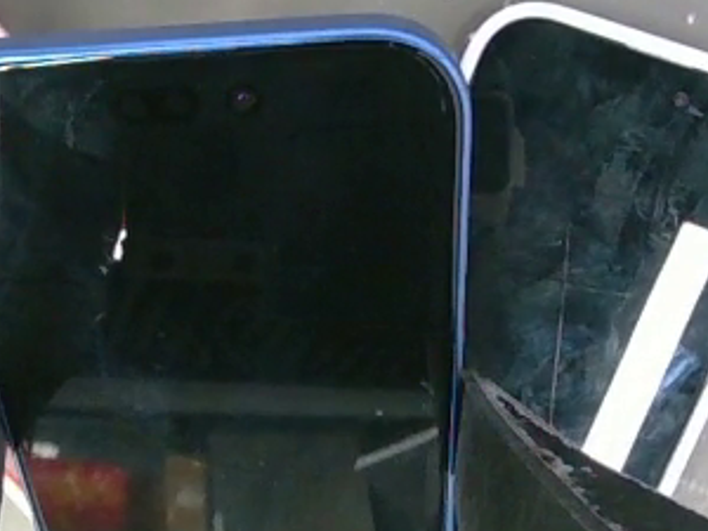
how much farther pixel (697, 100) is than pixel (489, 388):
5.8 cm.
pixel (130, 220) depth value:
12.4 cm.
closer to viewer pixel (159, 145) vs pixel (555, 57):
Pixel (159, 145).
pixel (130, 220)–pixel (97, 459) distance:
4.4 cm.
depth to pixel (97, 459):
14.4 cm.
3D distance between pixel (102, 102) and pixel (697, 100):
13.1 cm.
